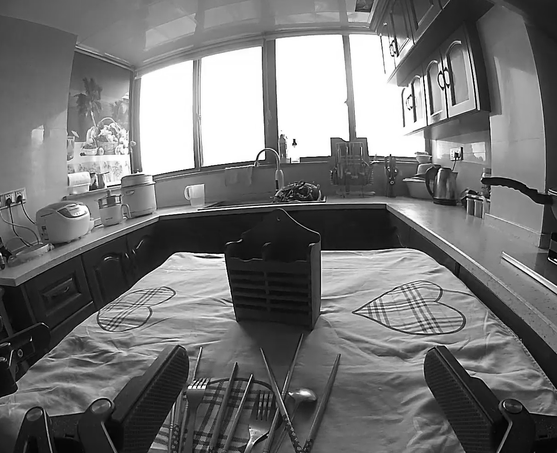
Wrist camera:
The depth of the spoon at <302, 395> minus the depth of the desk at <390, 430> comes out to 70 millimetres.
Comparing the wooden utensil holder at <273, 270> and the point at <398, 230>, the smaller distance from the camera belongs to the wooden utensil holder at <273, 270>.
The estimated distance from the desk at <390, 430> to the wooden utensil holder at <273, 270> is 285 millimetres.
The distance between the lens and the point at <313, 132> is 2233 millimetres.
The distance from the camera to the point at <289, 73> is 2179 millimetres.
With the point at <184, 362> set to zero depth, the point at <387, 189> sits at 1753 millimetres.
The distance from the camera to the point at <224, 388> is 301 millimetres.
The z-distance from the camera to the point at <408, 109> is 1738 millimetres.
